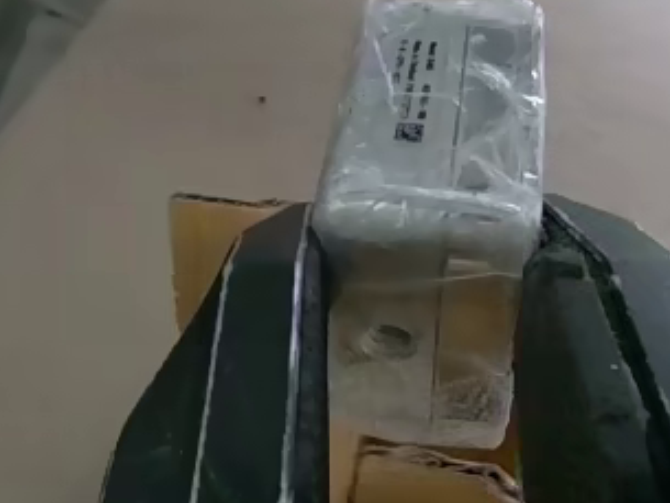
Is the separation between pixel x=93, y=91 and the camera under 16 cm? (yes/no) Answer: No
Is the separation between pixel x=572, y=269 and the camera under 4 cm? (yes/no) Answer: No
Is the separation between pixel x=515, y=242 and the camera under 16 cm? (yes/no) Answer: Yes
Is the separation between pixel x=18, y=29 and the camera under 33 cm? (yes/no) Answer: No
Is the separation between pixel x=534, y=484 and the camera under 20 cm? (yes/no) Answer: Yes
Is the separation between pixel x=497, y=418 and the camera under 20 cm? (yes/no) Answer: Yes
